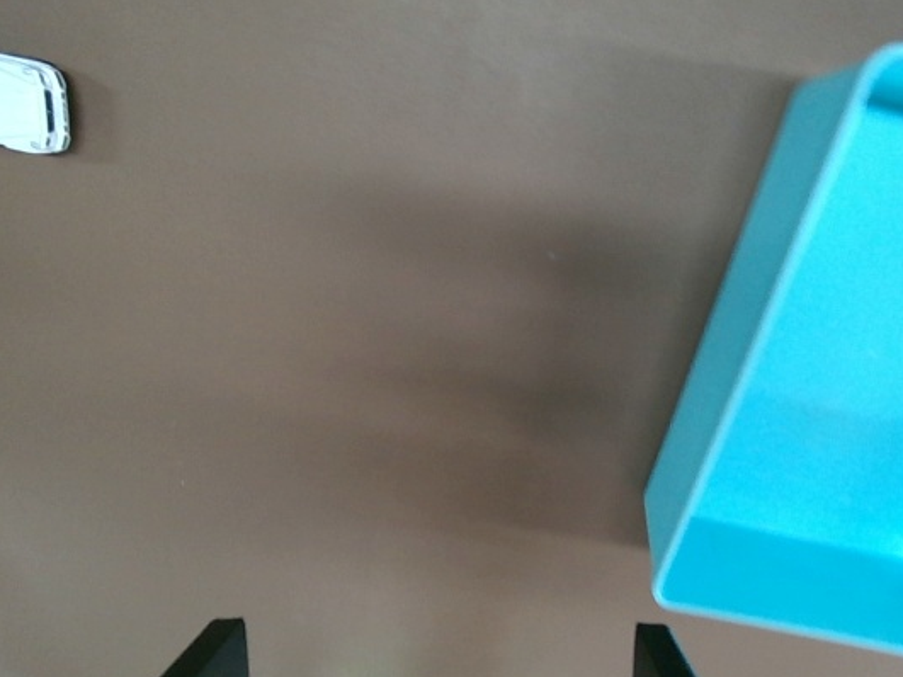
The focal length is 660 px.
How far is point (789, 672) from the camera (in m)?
0.566
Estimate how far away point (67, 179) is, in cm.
41.8
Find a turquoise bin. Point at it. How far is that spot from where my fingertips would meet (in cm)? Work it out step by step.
Where the fingertips would meet: at (447, 640), depth ≈ 16.4 cm
Turquoise bin: at (839, 490), depth ≈ 48.6 cm
Ahead = object depth − fingertip depth = 48.6 − 16.4 = 32.2 cm
Right of the fingertips ≈ 27.0 cm
Down from the fingertips ≈ 0.7 cm
Total distance = √(ahead² + right² + down²) = √(32.2² + 27.0² + 0.7²) = 42.0 cm
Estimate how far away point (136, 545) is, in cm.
53.8
